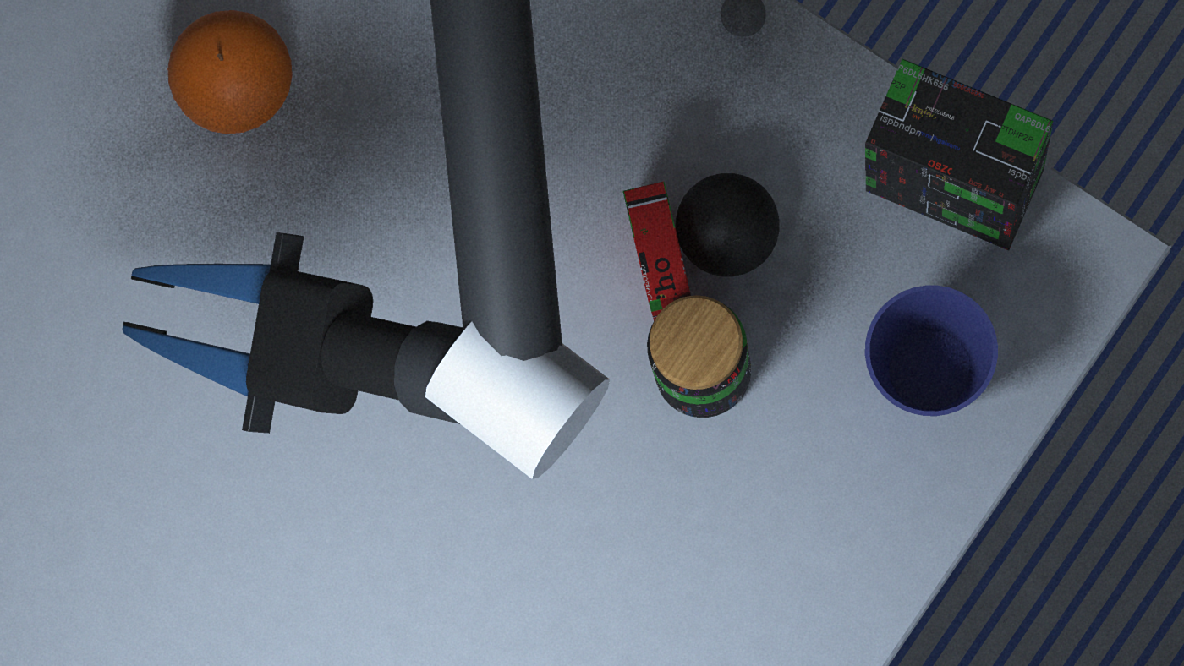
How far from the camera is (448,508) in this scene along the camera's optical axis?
2803 mm

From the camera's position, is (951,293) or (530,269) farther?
(951,293)

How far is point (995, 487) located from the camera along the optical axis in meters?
2.783

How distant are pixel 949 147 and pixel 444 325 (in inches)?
14.06

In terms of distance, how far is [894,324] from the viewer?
9.059 feet

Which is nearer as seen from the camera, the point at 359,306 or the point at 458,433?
the point at 359,306

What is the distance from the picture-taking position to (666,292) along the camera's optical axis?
2736 mm

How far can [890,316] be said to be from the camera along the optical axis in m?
2.743

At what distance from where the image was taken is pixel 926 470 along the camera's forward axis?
2.788m

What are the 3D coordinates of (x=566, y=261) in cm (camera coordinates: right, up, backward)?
(-1.7, 4.6, -282.5)

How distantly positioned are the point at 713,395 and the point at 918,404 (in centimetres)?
15.4

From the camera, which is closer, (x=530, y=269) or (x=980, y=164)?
(x=530, y=269)

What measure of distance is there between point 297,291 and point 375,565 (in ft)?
0.957

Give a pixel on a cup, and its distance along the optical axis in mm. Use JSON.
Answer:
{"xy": [931, 350], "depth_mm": 2797}

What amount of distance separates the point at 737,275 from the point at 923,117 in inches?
7.25

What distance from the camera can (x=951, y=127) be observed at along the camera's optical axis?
2.670 m

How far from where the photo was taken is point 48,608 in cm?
280.9

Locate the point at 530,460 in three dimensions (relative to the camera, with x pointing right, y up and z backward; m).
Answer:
(-0.035, -0.072, -2.463)

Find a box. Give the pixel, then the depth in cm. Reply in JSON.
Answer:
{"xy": [956, 154], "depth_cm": 266.7}
